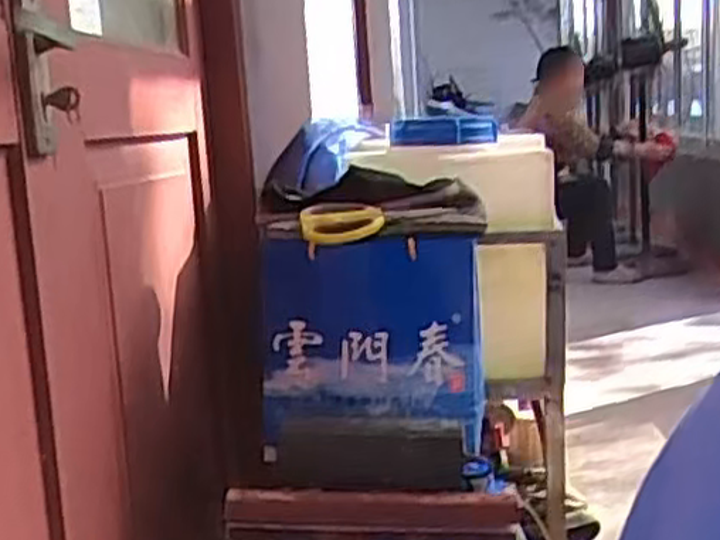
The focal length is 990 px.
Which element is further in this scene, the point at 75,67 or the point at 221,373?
the point at 221,373

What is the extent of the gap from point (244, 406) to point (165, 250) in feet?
0.744

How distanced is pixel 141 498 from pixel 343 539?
0.991 ft

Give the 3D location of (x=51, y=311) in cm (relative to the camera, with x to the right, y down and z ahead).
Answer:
(-31.1, 4.2, 102.6)

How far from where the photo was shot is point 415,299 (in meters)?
1.144

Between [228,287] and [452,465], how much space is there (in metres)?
0.412

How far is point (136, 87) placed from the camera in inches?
47.14

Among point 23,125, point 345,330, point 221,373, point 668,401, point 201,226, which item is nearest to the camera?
point 23,125

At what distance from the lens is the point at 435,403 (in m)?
1.155

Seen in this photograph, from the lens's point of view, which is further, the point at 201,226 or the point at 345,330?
the point at 201,226

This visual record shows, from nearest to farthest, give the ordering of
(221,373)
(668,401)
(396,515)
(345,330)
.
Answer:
(396,515), (345,330), (221,373), (668,401)

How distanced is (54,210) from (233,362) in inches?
16.06

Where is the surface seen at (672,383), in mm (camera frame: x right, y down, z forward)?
(848, 308, 2648)

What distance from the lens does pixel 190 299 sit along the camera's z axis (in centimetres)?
129.3

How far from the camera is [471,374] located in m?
1.160

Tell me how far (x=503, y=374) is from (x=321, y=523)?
50.9 centimetres

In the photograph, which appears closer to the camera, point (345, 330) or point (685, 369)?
point (345, 330)

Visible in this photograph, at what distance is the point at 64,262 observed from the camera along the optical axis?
1.008 metres

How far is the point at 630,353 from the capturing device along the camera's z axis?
287.7 cm

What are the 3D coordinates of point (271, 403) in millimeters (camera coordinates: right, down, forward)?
(-105, 159, 1190)

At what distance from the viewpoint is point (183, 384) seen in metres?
1.265

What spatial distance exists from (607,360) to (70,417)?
6.506 feet

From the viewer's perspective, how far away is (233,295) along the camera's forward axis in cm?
131.8
